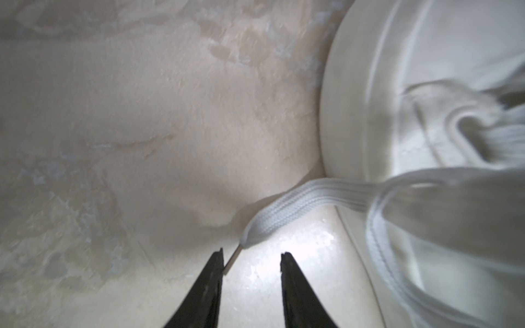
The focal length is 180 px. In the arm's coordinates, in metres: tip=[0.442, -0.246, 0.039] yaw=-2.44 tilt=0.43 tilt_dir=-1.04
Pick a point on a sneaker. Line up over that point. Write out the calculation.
Sneaker: pixel (355, 85)
Going straight down, the gripper lands at: (247, 243)
Gap right in the picture ~ 0.047 m
Gap up in the picture ~ 0.082 m
Picture right, in the arm's axes = (cos(yaw), sin(yaw)) = (cos(-2.44), sin(-2.44)) = (-0.764, -0.645)
Picture up, in the arm's axes = (-sin(yaw), cos(yaw)) = (0.645, -0.764)
Move = gap right * picture right + gap up * picture up = 0.047 * (-0.764, -0.645) + 0.082 * (0.645, -0.764) = (0.017, -0.093) m
Goal = tip + move = (0.442, -0.246) + (0.017, -0.093) = (0.459, -0.339) m
Distance to move = sqrt(0.017**2 + (-0.093)**2) = 0.095 m
Lined up already (within 0.02 m)? 0.095 >= 0.02, so no
